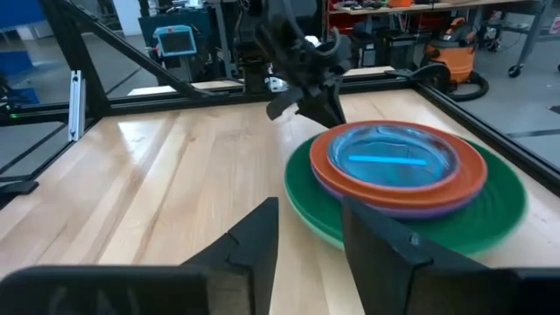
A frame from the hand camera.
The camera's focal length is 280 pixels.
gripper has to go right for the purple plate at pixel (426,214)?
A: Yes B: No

A

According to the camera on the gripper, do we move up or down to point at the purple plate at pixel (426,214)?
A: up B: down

B

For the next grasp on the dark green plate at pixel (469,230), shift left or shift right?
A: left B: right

B

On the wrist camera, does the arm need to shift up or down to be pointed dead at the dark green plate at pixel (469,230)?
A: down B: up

A

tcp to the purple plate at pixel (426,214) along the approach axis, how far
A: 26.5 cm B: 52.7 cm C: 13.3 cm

C

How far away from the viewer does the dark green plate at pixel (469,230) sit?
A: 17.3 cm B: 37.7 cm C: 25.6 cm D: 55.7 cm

C

